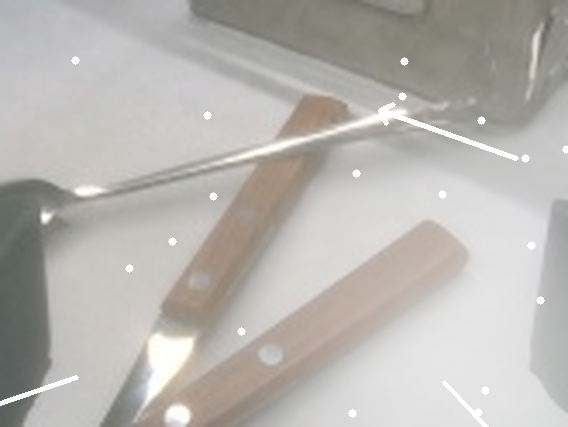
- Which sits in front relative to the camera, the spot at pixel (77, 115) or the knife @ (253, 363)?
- That's the knife @ (253, 363).
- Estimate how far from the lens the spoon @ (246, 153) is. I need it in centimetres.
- I'd estimate 23.2 centimetres.
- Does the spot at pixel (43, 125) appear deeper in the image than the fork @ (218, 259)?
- Yep
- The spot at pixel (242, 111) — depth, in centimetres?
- 26.6 centimetres from the camera.
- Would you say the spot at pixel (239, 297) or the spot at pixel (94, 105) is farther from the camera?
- The spot at pixel (94, 105) is further away.
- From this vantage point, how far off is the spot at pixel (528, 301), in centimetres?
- Roughly 20.2 centimetres from the viewpoint.
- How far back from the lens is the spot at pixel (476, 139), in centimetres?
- It's roughly 24.6 centimetres from the lens.
